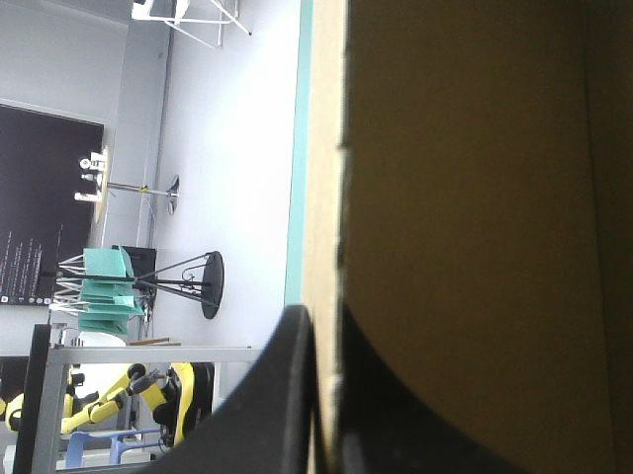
Q1. How far does the camera sit from pixel (42, 200)?
A1. about 3.71 metres

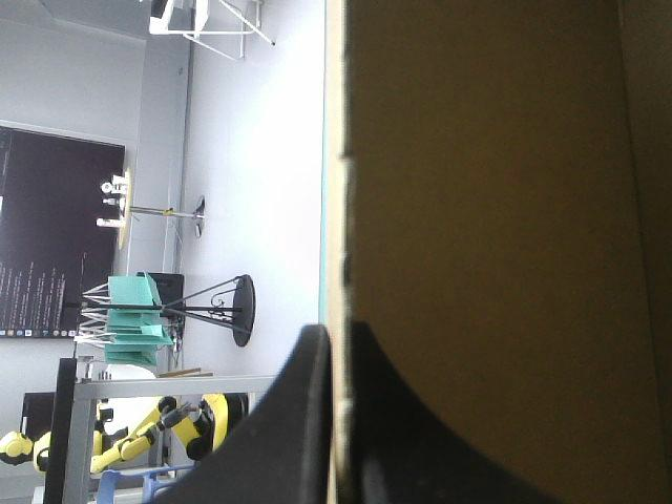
Q2. How far does the camera sit from pixel (151, 72)?
A2. about 4.37 metres

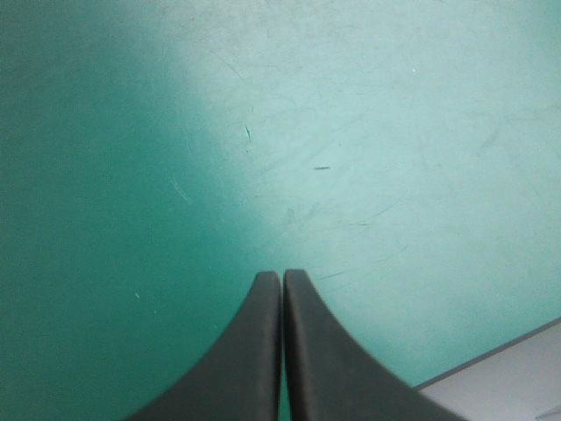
Q3. How far does the camera sit from pixel (146, 50)?
A3. about 0.29 metres

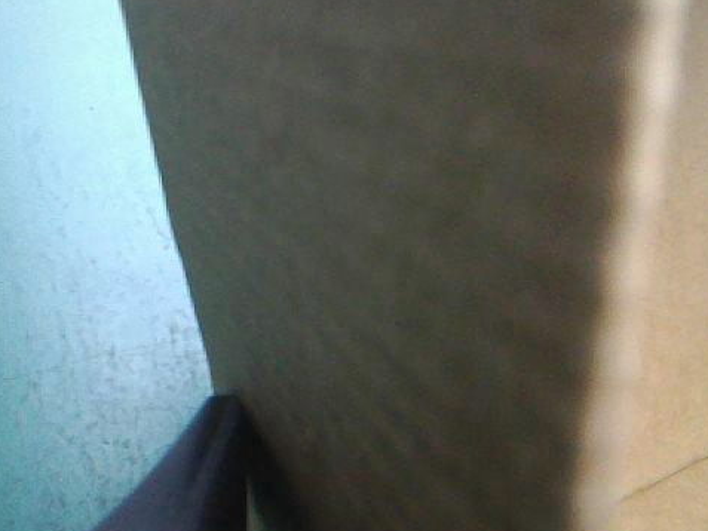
Q4. How far does the camera sit from pixel (77, 249)?
A4. about 0.39 metres

